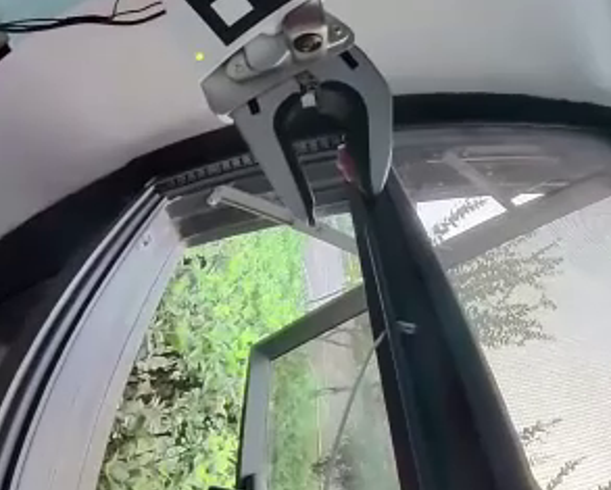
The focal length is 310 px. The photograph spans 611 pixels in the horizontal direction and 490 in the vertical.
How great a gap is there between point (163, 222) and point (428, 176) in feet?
1.305

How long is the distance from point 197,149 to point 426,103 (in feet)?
1.033

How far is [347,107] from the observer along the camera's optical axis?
0.245m

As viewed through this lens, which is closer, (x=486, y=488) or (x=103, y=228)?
(x=486, y=488)

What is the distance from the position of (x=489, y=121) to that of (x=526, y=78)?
0.097m

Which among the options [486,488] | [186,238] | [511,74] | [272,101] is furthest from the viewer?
[186,238]

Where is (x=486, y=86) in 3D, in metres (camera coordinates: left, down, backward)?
(-0.241, -0.244, -0.424)

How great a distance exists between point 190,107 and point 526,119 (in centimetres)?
46.4

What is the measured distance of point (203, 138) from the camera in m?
0.469

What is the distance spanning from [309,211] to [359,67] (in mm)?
105

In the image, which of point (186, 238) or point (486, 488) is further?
point (186, 238)

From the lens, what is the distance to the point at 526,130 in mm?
416

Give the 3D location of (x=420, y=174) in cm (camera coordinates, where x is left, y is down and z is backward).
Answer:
(-16.7, -11.3, -48.0)

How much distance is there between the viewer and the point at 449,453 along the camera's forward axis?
0.267 feet

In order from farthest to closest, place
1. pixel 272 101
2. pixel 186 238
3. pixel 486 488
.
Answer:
pixel 186 238 → pixel 272 101 → pixel 486 488

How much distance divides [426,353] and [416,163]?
407 millimetres

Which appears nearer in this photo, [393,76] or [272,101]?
[272,101]

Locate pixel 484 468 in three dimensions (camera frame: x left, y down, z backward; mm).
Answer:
(-57, 69, -74)

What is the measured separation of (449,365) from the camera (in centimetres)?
10.3

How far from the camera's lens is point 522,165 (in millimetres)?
453

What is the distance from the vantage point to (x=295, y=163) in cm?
24.0

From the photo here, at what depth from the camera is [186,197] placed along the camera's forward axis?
465 mm

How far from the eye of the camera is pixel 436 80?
428mm
